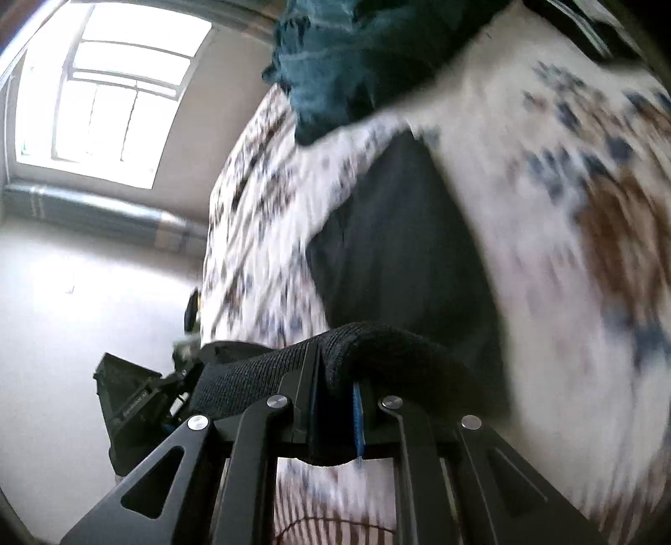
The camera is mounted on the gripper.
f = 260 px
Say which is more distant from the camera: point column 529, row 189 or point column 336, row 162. Point column 336, row 162.
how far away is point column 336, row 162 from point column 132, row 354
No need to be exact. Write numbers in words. Two hundred twenty-nine centimetres.
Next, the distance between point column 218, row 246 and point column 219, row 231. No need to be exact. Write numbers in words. Nine centimetres.
